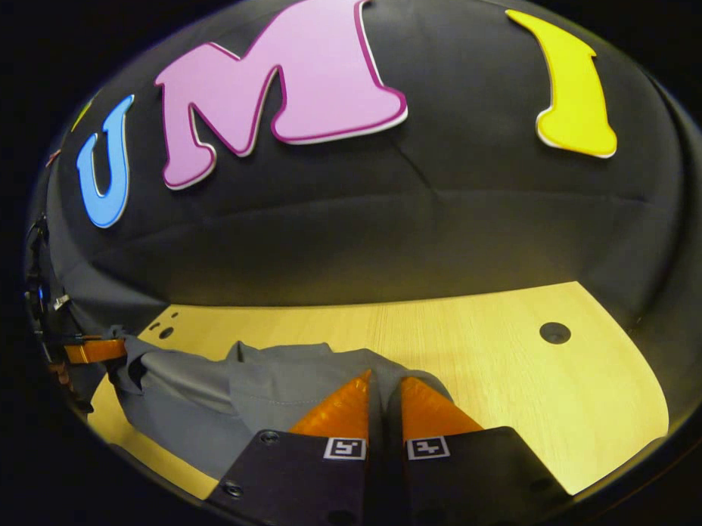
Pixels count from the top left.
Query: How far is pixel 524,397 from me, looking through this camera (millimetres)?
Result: 198 mm
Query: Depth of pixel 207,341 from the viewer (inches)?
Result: 17.8 in
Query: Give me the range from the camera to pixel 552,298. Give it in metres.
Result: 0.339 m
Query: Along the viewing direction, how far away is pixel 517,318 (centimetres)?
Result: 33.0 cm
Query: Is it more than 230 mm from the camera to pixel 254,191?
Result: Yes
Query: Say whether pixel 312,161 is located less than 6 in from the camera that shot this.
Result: No
